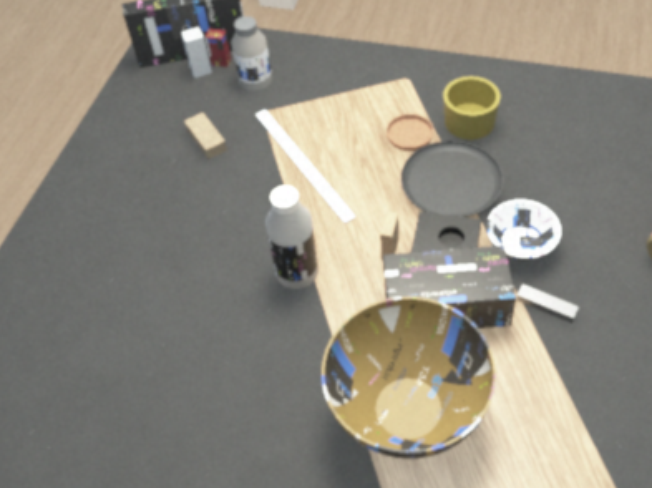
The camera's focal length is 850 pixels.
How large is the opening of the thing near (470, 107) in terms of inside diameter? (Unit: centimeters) ~6.6 cm.
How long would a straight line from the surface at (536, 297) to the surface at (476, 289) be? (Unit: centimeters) ~8.8 cm.
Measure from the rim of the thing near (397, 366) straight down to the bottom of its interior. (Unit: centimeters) ~8.3 cm.
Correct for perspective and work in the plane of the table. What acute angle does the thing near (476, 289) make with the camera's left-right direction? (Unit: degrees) ~2 degrees.
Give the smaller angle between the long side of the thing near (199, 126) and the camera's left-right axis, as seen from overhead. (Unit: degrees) ~58 degrees.
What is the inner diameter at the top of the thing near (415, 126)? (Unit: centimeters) ~6.2 cm.
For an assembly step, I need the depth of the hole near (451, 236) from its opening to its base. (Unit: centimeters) ~1.4 cm.
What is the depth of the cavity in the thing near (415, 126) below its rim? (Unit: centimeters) ~0.8 cm.
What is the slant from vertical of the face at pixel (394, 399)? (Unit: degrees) ~90 degrees.
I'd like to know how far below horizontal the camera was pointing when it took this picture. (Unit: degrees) ~53 degrees.
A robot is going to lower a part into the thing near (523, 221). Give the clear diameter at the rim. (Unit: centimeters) ~8.0 cm.
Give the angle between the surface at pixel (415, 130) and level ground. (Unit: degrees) ~1 degree.
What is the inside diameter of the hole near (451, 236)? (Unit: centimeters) ~3.2 cm.
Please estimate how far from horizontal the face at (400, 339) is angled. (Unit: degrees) ~55 degrees.
